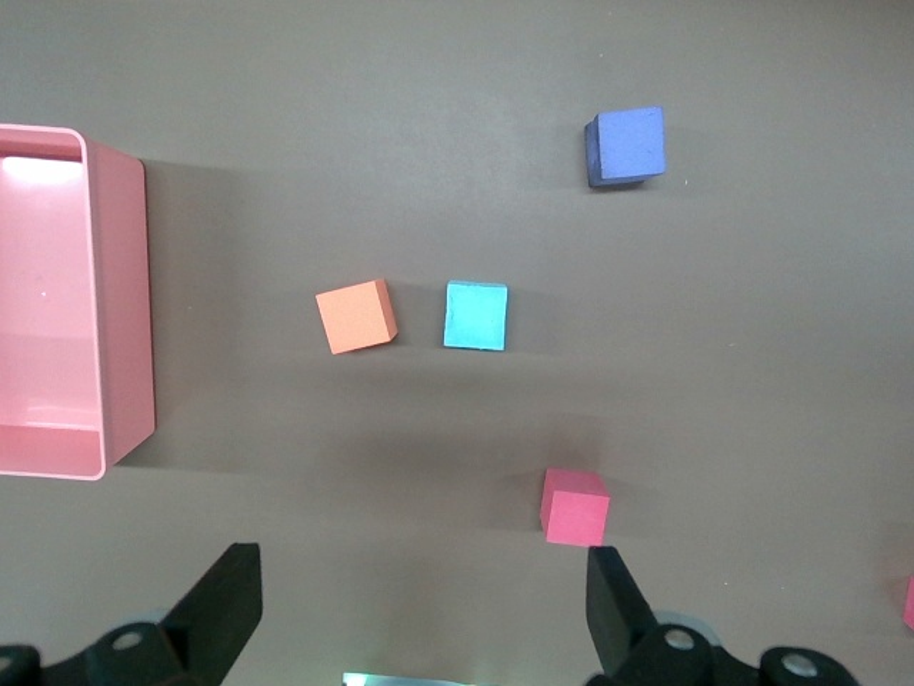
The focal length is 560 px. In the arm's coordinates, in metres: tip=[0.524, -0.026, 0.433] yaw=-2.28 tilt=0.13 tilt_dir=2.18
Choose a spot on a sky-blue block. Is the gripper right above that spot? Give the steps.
Sky-blue block: at (477, 306)
Spot straight below the gripper: (463, 330)
Gap right in the image ≈ 0.015 m
Gap up in the image ≈ 0.023 m
Image right, in the arm's axes = (cos(yaw), sin(yaw)) = (cos(-2.28), sin(-2.28)) = (-0.651, -0.759)
Image up, in the arm's axes = (-sin(yaw), cos(yaw)) = (0.759, -0.651)
Move = gap right × image right + gap up × image up = 0.015 × (-0.651, -0.759) + 0.023 × (0.759, -0.651) = (0.008, -0.026) m
Goal = tip + move = (0.524, -0.026) + (0.008, -0.026) = (0.532, -0.052) m
Distance to move = √(0.008² + (-0.026)²) = 0.027 m
Lined up (within 0.02 m)? 0.027 ≥ 0.02, so no
